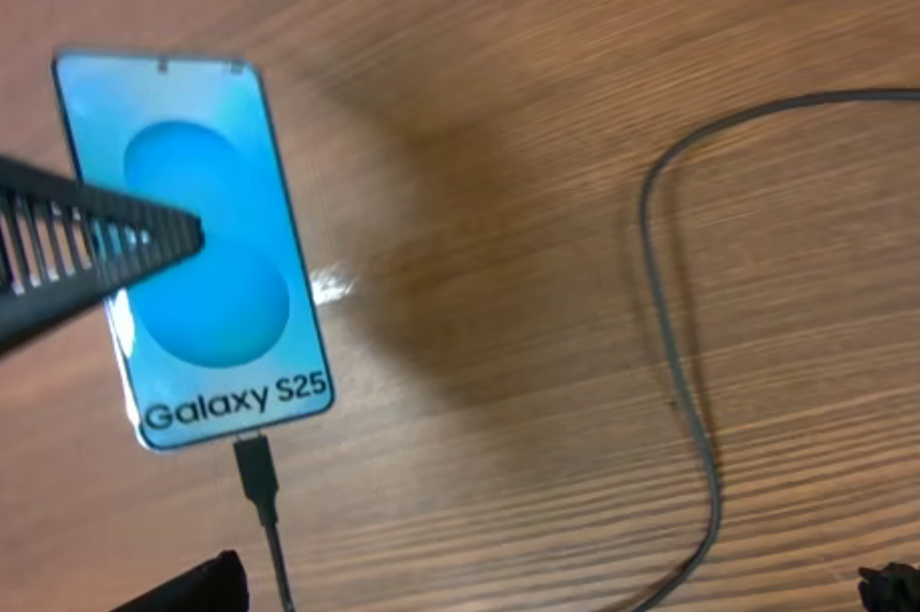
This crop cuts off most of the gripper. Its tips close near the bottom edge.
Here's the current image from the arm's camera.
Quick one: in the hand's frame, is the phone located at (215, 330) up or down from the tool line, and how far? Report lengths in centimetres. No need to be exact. 2 cm down
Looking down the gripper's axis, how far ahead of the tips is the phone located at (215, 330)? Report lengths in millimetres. About 154 mm
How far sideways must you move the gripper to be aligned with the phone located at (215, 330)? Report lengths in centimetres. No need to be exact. 13 cm to the left
